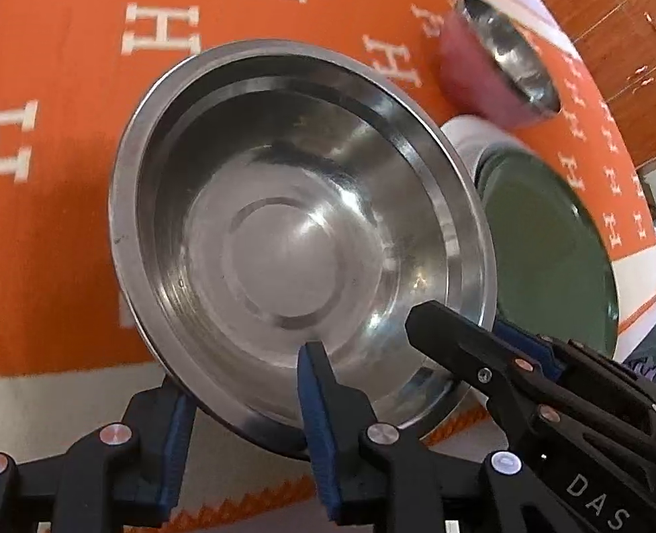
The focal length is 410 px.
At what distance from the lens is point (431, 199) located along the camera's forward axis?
0.608ft

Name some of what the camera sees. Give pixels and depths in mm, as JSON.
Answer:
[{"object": "steel bowl", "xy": [299, 235], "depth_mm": 181}]

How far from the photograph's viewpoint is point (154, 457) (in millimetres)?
72

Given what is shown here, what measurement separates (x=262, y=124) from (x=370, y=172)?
56 millimetres

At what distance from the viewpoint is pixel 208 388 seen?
9.6cm

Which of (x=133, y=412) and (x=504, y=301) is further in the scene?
(x=504, y=301)

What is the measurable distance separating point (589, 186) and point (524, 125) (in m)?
0.221

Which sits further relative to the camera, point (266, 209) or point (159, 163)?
point (266, 209)

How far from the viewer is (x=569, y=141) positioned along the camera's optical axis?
0.440m

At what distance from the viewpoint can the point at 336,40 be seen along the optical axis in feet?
0.879

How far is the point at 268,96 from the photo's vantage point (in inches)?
6.09

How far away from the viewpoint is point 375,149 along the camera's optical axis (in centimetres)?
18.6

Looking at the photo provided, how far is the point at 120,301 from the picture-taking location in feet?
0.499

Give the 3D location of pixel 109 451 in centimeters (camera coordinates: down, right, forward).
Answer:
(3.7, -4.1, 6.7)

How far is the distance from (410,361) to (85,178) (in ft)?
0.522

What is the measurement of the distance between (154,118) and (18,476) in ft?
0.336

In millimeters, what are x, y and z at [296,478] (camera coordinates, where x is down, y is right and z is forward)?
(95, -10, 169)

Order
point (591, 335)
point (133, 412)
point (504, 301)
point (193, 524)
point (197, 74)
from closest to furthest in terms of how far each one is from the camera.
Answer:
point (133, 412), point (197, 74), point (193, 524), point (504, 301), point (591, 335)
